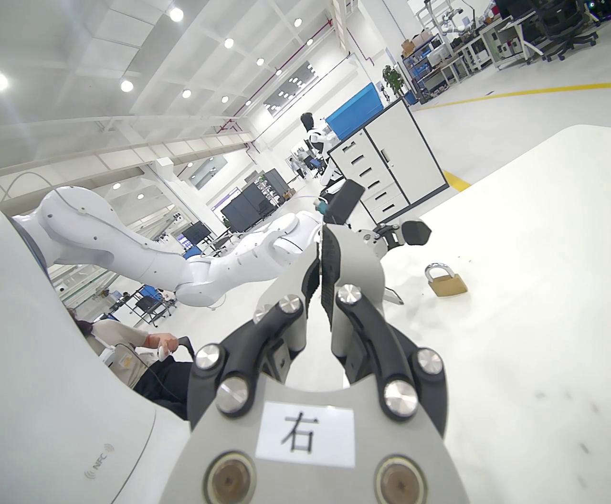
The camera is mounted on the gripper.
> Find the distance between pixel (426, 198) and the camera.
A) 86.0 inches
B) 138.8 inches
A)
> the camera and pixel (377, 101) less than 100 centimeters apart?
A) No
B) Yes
A)
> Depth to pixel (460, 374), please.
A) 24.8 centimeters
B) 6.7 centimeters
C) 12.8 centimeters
A)
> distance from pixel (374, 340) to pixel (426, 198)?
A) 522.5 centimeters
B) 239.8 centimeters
B)
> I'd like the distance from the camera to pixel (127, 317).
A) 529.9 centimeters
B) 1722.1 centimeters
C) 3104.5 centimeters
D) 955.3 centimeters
A)
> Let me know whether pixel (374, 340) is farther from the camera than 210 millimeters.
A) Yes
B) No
B)
